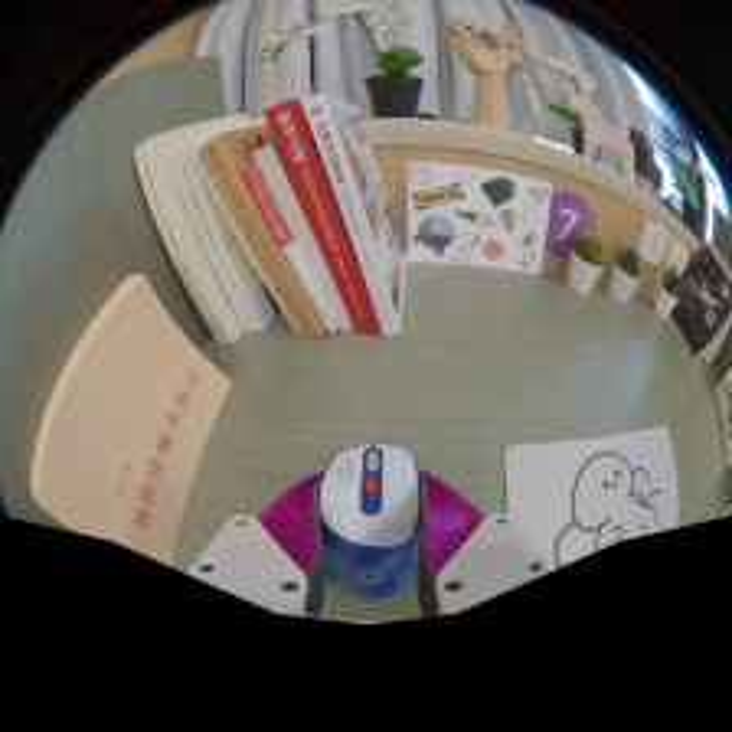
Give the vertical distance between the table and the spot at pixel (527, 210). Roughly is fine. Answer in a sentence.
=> Relative to the table, the height of the spot at pixel (527, 210) is 10 centimeters.
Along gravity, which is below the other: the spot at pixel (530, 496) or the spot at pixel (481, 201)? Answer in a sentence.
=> The one that's lower is the spot at pixel (530, 496).
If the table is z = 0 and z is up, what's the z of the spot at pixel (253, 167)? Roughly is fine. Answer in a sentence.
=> Measured up from the table, the spot at pixel (253, 167) is at 19 centimeters.
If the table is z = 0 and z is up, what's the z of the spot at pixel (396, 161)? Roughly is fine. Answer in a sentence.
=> Measured up from the table, the spot at pixel (396, 161) is at 15 centimeters.
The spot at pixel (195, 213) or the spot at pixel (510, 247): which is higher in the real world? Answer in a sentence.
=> Of the spot at pixel (195, 213) and the spot at pixel (510, 247), the spot at pixel (195, 213) is higher.
